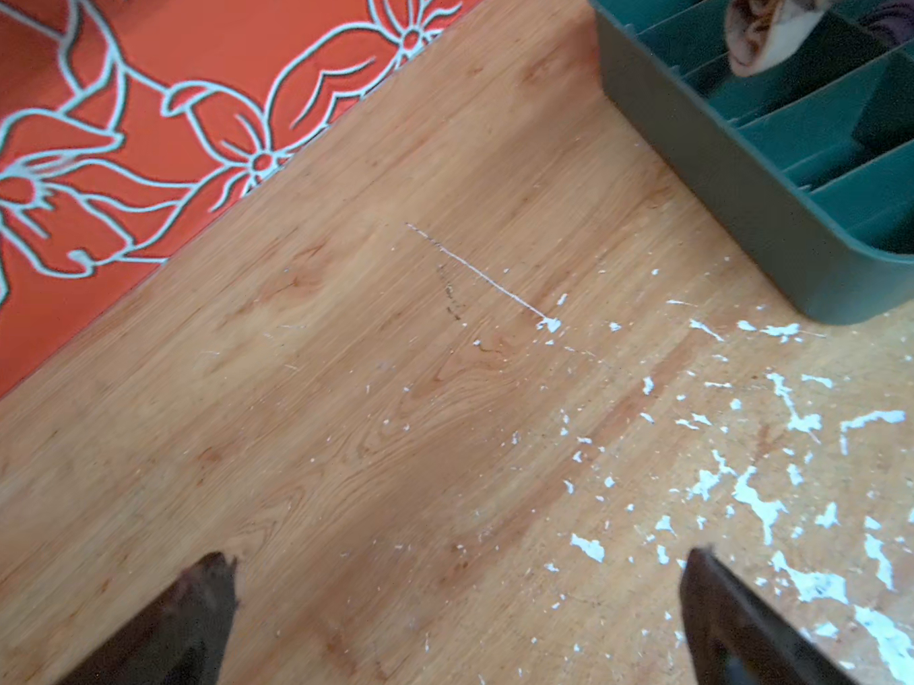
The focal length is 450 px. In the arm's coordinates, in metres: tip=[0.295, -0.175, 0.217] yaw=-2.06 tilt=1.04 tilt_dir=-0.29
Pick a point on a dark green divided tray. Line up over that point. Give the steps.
Dark green divided tray: pixel (882, 166)
Spot straight below the gripper: (554, 597)
Offset right in the image ≈ 0.214 m
Offset up in the image ≈ 0.194 m
Image right, in the arm's axes = (cos(yaw), sin(yaw)) = (cos(-2.06), sin(-2.06)) = (-0.470, -0.883)
Image up, in the arm's axes = (-sin(yaw), cos(yaw)) = (0.883, -0.470)
Move = offset right × image right + offset up × image up = 0.214 × (-0.470, -0.883) + 0.194 × (0.883, -0.470) = (0.071, -0.280) m
Target = tip + move = (0.295, -0.175) + (0.071, -0.280) = (0.366, -0.455) m
Distance to move = √(0.071² + (-0.280)²) = 0.289 m
Lined up already (within 0.02 m)? 0.289 ≥ 0.02, so no
